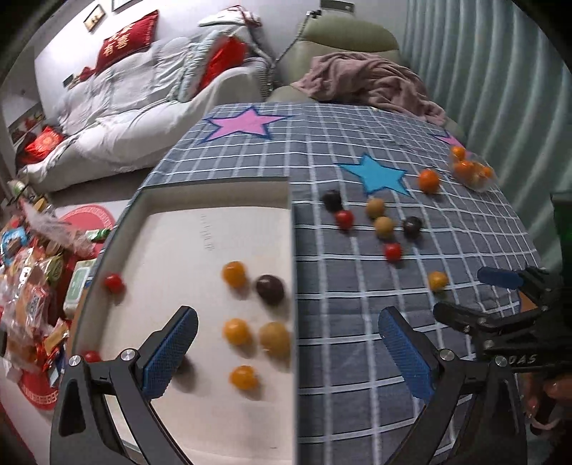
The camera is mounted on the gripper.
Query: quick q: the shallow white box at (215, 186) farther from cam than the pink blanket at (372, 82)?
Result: nope
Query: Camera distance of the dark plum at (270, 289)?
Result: approx. 17.9 centimetres
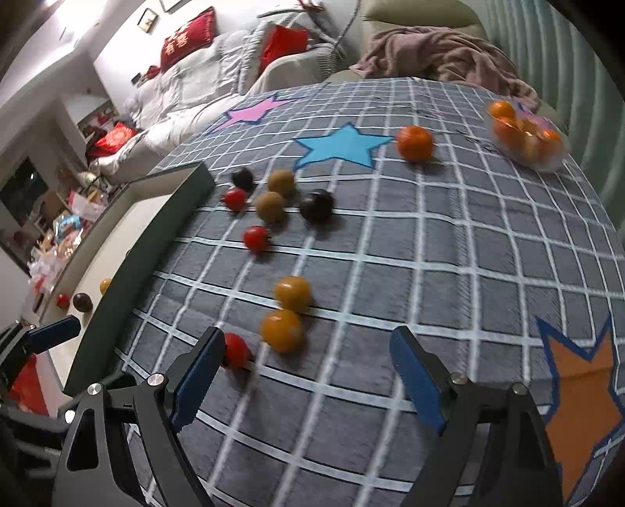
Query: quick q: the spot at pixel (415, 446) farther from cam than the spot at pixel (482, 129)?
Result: nope
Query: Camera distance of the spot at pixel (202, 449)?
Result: approx. 10.2 centimetres
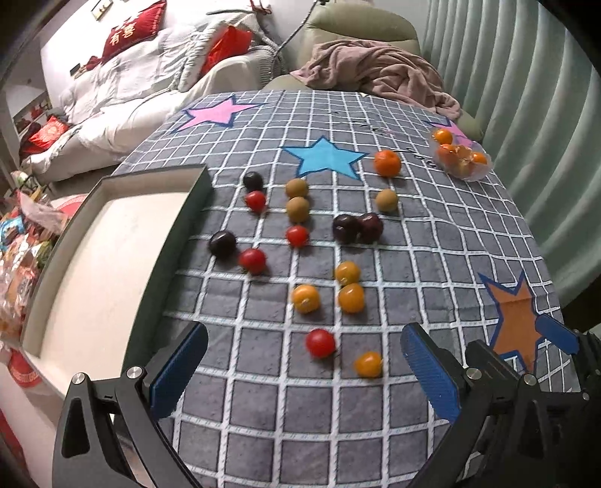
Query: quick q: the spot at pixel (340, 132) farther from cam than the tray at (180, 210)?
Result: yep
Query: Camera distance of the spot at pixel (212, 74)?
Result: approx. 69.5 centimetres
